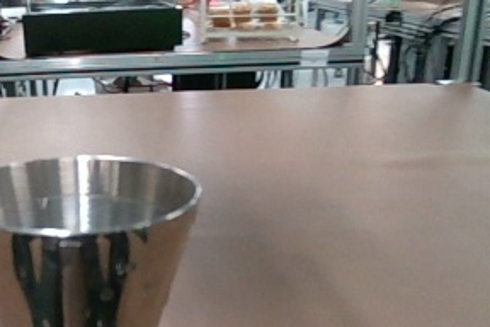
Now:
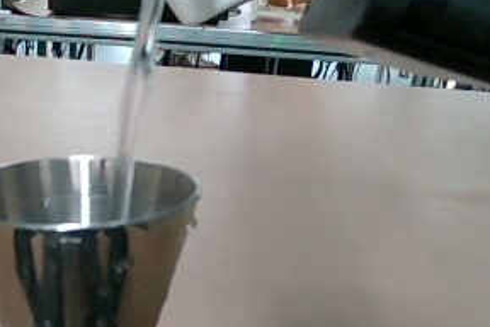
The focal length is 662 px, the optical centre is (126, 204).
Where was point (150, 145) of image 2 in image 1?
[162, 156]
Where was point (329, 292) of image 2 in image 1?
[318, 234]
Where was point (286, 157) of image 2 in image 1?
[265, 153]
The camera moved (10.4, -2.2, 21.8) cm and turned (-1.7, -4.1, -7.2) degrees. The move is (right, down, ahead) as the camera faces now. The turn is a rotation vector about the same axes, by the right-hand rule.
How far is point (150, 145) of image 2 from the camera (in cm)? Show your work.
Match in image 1: (162, 156)
Lens distortion: small
With the camera's turn undone = (162, 156) rotated by (1.7, 4.1, 7.2) degrees = (217, 144)
Shift in x = 217 − 150 = 67 px
Pixels from centre = 217 − 126 = 91 px
Depth = (focal length × move right − pixels from centre × move ahead) / shift = (662 × 10.4 − 91 × 21.8) / 67 = (6884.8 − 1983.8) / 67 = 4901 / 67 = 73.1 cm
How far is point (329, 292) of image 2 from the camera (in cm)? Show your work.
Match in image 1: (318, 234)
Lens distortion: small
With the camera's turn undone = (318, 234) rotated by (1.7, 4.1, 7.2) degrees = (366, 242)
Shift in y = 242 − 292 = -50 px
Pixels from centre = 242 − 204 = 38 px
Depth = (focal length × move down − pixels from centre × move ahead) / shift = (662 × (-2.2) − 38 × 21.8) / (-50) = (-1456.4 − 828.4) / (-50) = -2284.8 / (-50) = 45.7 cm
